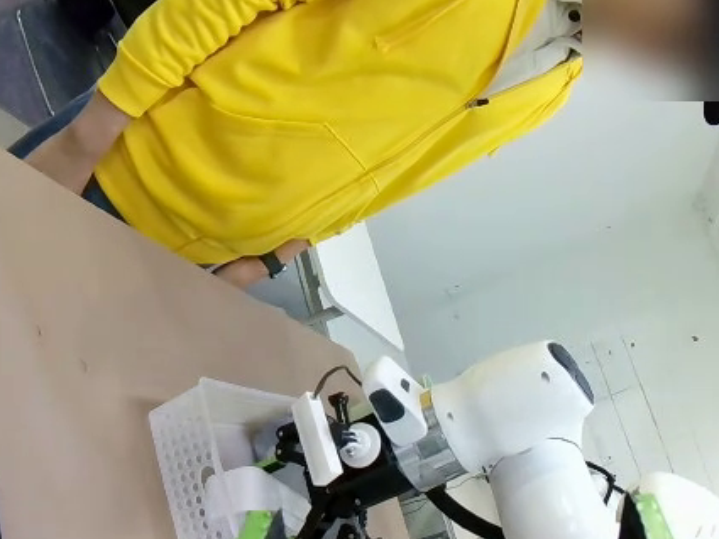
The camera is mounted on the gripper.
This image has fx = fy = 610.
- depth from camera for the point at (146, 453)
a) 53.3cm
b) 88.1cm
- a
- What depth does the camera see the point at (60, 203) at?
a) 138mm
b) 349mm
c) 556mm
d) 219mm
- c
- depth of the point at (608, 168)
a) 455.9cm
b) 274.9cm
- b
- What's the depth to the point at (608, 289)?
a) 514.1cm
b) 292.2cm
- b
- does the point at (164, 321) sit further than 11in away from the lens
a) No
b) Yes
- b
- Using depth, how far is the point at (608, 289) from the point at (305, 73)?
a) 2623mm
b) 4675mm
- a
